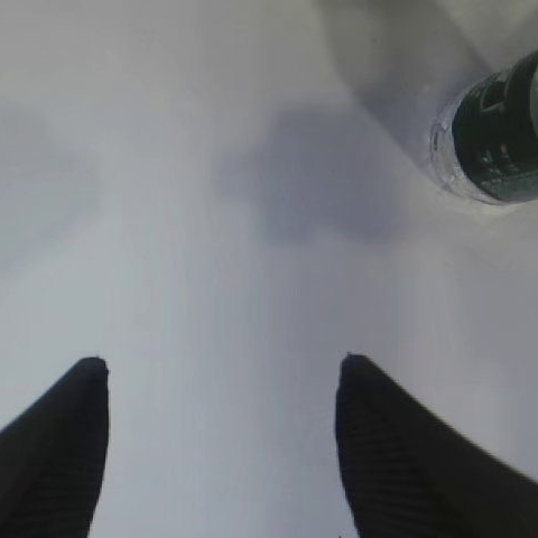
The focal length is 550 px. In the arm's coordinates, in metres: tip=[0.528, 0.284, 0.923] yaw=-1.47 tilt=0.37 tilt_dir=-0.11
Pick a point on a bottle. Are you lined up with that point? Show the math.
Bottle: at (510, 135)
Spot straight below the gripper: (193, 316)
Error right in the picture ≈ 0.114 m
Error up in the picture ≈ 0.076 m
Picture right, in the arm's axes = (cos(yaw), sin(yaw)) = (cos(-1.47), sin(-1.47)) = (0.101, -0.995)
Picture up, in the arm's axes = (-sin(yaw), cos(yaw)) = (0.995, 0.101)
Move = error right × picture right + error up × picture up = 0.114 × (0.101, -0.995) + 0.076 × (0.995, 0.101) = (0.087, -0.106) m
New position = tip + move = (0.528, 0.284) + (0.087, -0.106) = (0.615, 0.178) m
Distance to move = √(0.087² + (-0.106)²) = 0.137 m
Lined up (within 0.02 m)? 0.137 ≥ 0.02, so no
